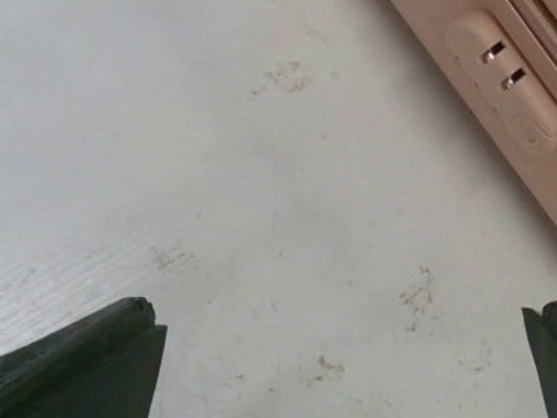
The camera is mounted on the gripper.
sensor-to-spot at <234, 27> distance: 37 centimeters.
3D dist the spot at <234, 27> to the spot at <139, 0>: 5 centimeters.
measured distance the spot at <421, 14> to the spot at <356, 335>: 18 centimeters.
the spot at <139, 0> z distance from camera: 35 centimeters.
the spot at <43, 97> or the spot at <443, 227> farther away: The spot at <443, 227>.
